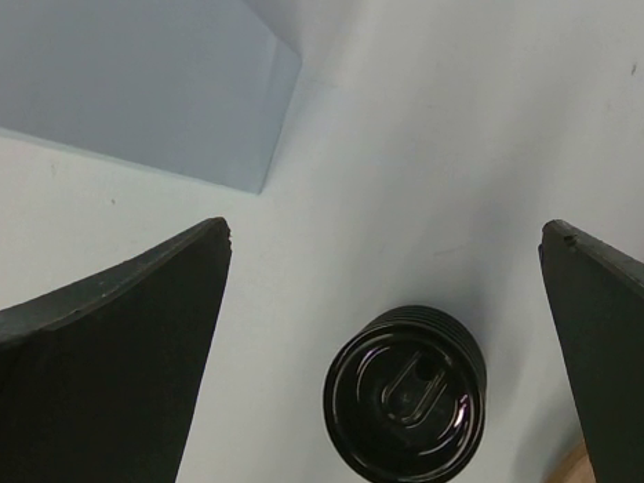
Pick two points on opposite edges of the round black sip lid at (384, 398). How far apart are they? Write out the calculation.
Physical size ≈ 8.8 cm
Endpoints: (324, 398), (484, 398)
Size in pixels = 484 - 324 = 160 px
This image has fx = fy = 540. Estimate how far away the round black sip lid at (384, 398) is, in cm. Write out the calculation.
Depth = focal length · physical size / size in pixels = 540 · 8.8 / 160 = 29.7 cm
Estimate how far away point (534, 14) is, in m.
0.391
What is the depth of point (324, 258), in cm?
39.4
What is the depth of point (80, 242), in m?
0.439
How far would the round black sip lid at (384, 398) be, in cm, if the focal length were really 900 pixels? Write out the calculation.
Depth = focal length · physical size / size in pixels = 900 · 8.8 / 160 = 49.5 cm
